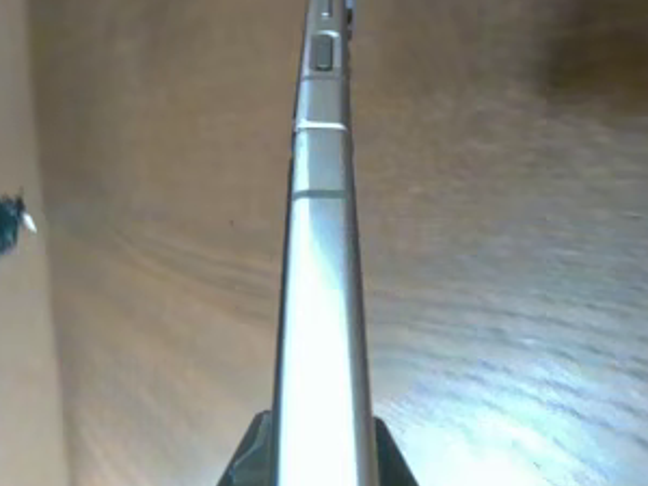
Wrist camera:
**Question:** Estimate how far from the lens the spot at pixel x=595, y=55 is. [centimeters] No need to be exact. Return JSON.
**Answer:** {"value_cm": 16}

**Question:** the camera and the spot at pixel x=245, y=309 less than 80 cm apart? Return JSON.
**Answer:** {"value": true}

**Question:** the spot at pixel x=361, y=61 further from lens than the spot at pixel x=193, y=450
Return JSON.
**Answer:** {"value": false}

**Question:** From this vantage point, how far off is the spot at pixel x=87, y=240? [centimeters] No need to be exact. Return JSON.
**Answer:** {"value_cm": 62}

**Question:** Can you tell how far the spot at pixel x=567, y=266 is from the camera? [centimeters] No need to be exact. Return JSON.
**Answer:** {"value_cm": 18}

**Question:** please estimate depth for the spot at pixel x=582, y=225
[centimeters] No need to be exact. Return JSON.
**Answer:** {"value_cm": 17}

